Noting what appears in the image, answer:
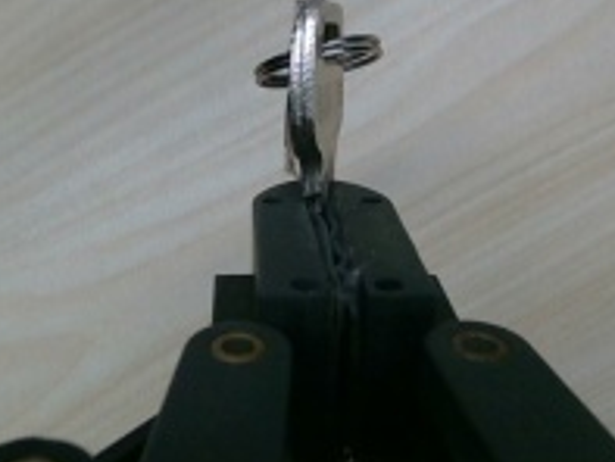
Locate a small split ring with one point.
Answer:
(357,48)

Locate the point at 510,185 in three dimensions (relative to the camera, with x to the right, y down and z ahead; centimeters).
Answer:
(6.0, -1.4, 20.6)

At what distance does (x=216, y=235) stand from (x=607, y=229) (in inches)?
4.53

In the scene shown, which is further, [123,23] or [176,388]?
[123,23]

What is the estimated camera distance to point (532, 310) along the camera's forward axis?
0.666 ft

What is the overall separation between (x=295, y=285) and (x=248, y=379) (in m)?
0.02

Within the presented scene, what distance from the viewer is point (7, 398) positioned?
200mm

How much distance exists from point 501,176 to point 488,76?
0.102 ft

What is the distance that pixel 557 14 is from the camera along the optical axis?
21.0 cm

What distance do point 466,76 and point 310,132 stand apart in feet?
0.39

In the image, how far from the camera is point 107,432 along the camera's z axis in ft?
0.66

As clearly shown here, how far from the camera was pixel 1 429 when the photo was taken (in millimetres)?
200

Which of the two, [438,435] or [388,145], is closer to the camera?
[438,435]

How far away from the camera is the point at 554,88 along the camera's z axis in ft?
0.68

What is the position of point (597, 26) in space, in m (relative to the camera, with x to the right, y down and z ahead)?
(0.089, -0.063, 0.210)

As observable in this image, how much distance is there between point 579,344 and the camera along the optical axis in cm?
20.2

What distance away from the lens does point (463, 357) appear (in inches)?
2.85

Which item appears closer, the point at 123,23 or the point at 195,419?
the point at 195,419
